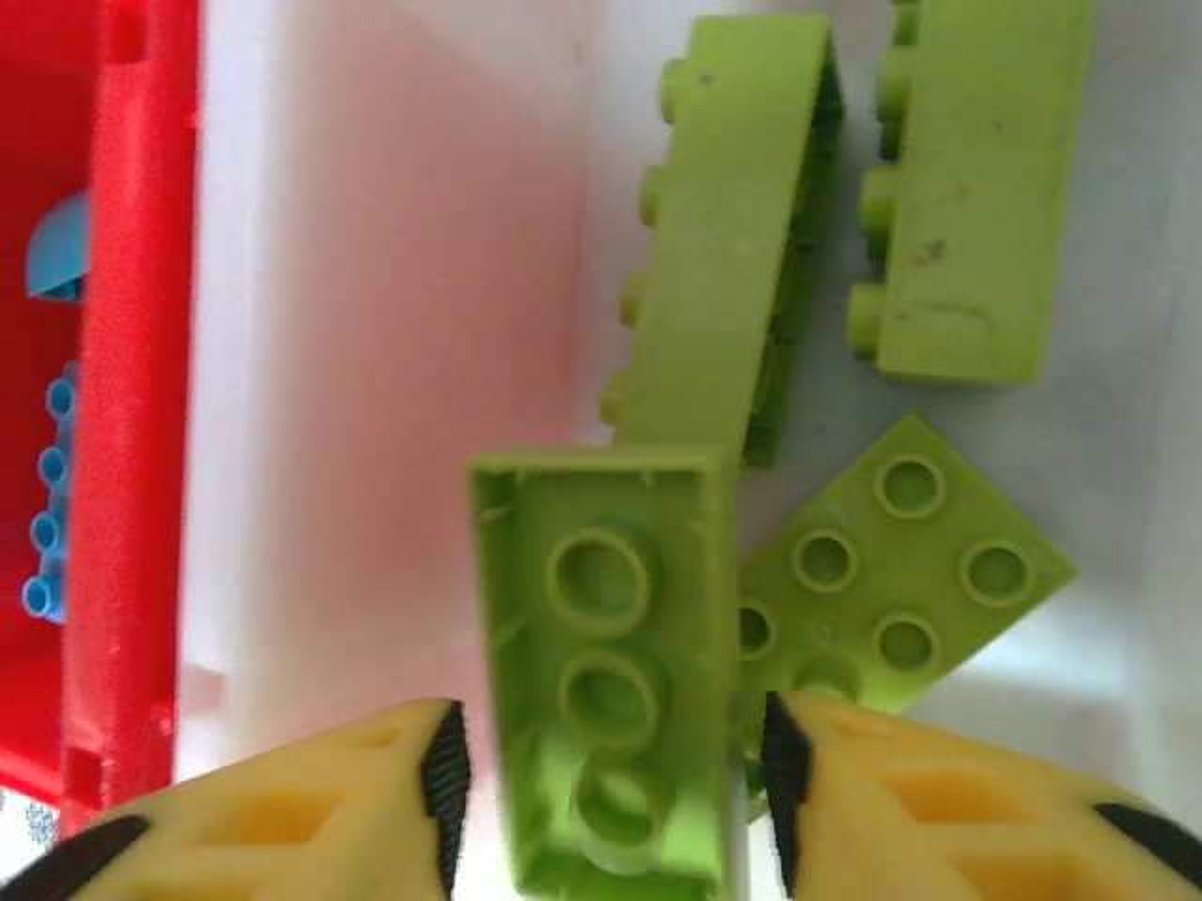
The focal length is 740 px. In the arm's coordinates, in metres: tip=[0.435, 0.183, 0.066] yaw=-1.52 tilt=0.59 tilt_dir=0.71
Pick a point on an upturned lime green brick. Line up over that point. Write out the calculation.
Upturned lime green brick: pixel (601, 656)
Where the gripper would land: (615, 729)
Offset right in the image ≈ 0.000 m
Offset up in the image ≈ 0.010 m
Image right, in the arm's axes = (cos(yaw), sin(yaw)) = (cos(-1.52), sin(-1.52)) = (0.051, -0.999)
Image up, in the arm's axes = (-sin(yaw), cos(yaw)) = (0.999, 0.051)
Move = offset right × image right + offset up × image up = 0.000 × (0.051, -0.999) + 0.010 × (0.999, 0.051) = (0.010, 0.001) m
New position = tip + move = (0.435, 0.183) + (0.010, 0.001) = (0.445, 0.184) m
Distance to move = √(0.010² + 0.001²) = 0.010 m
Lined up already (within 0.02 m)? 0.010 < 0.02, so yes
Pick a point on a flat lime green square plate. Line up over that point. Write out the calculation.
Flat lime green square plate: pixel (904, 564)
Where the gripper would land: (615, 729)
Offset right in the image ≈ 0.034 m
Offset up in the image ≈ 0.018 m
Image right, in the arm's axes = (cos(yaw), sin(yaw)) = (cos(-1.52), sin(-1.52)) = (0.051, -0.999)
Image up, in the arm's axes = (-sin(yaw), cos(yaw)) = (0.999, 0.051)
Move = offset right × image right + offset up × image up = 0.034 × (0.051, -0.999) + 0.018 × (0.999, 0.051) = (0.020, -0.033) m
New position = tip + move = (0.435, 0.183) + (0.020, -0.033) = (0.455, 0.150) m
Distance to move = √(0.020² + (-0.033)²) = 0.039 m
Lined up already (within 0.02 m)? 0.039 ≥ 0.02, so no
